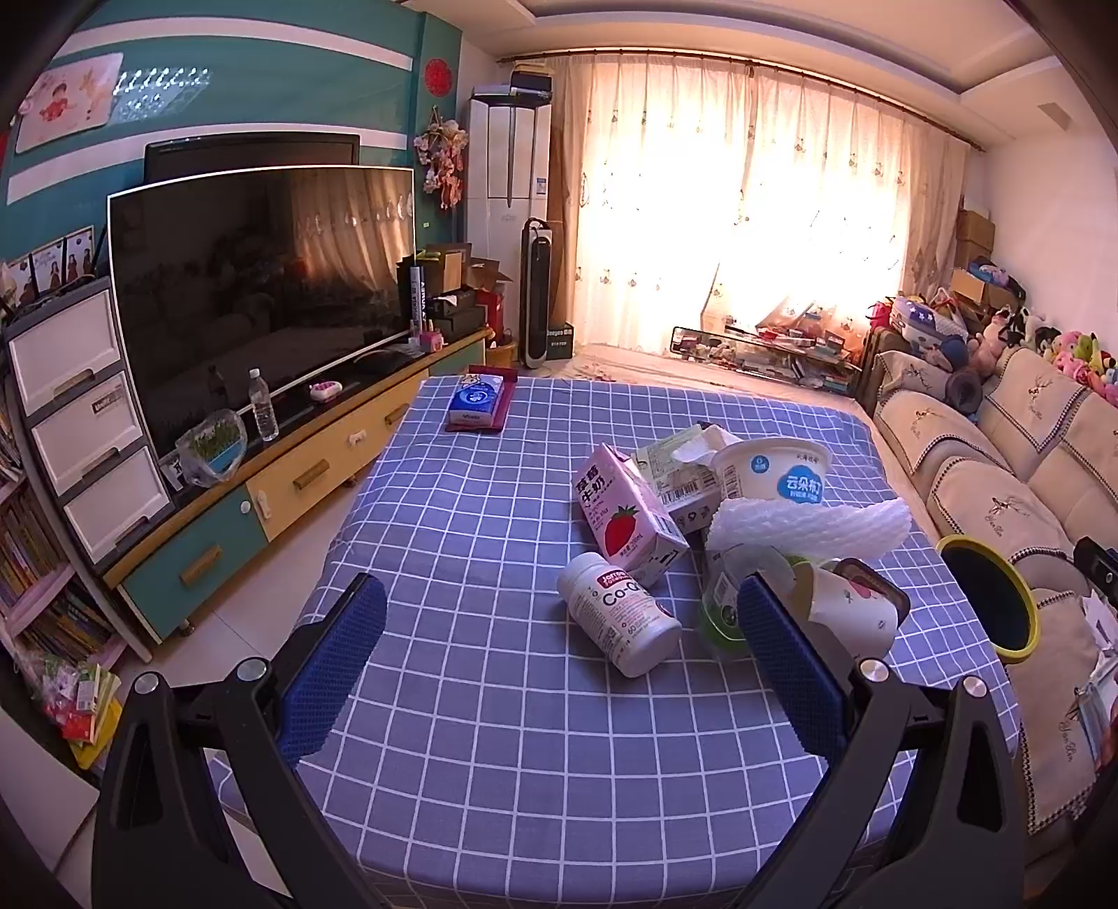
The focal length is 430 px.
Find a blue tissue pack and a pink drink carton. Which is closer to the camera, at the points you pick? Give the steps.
Blue tissue pack: at (475, 399), depth: about 51.6 cm
Pink drink carton: at (638, 538), depth: about 29.4 cm
Comparison: 29.4 < 51.6
Closer to the camera: pink drink carton
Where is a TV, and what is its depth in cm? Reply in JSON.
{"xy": [270, 269], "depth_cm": 115.1}
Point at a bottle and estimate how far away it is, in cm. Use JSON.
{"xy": [611, 607], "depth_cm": 25.2}
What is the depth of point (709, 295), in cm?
257.7
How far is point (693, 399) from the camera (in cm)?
56.8
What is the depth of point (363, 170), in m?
1.357
